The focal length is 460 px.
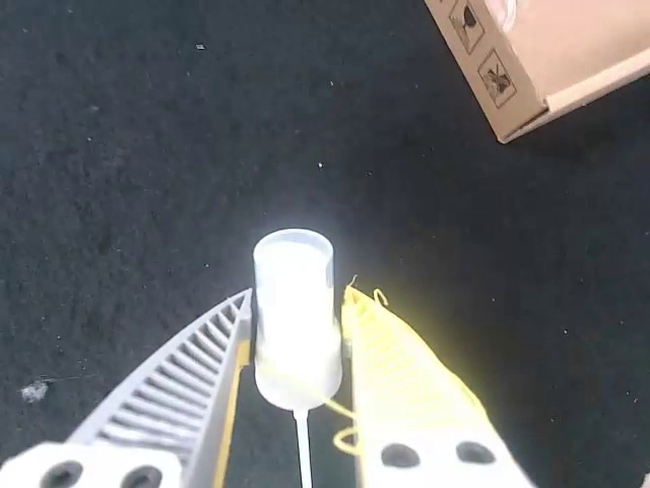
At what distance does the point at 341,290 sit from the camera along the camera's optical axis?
24.1 cm

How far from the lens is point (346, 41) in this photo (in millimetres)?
254

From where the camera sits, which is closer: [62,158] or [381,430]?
[381,430]

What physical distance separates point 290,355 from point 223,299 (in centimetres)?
12.9

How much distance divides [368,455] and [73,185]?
0.761 ft

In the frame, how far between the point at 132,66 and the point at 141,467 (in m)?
0.238

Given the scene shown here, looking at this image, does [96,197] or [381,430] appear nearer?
[381,430]

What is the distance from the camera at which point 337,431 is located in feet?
0.775

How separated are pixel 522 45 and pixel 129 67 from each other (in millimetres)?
213

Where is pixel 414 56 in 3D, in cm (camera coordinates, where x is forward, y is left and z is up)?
(25.3, -5.6, 9.9)

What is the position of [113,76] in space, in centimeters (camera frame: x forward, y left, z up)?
(25.6, 11.0, 8.9)

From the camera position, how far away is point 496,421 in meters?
0.233

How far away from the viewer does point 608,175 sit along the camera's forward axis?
242 mm

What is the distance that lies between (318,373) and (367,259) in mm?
125

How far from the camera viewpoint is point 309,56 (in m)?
0.254

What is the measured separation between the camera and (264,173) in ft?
0.817

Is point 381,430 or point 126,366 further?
point 126,366

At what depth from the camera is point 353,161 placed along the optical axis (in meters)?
0.248

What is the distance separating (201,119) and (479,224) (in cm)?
15.9

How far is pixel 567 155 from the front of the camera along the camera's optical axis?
0.244 m

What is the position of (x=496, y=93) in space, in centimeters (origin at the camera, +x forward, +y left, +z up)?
(22.0, -8.7, 6.9)
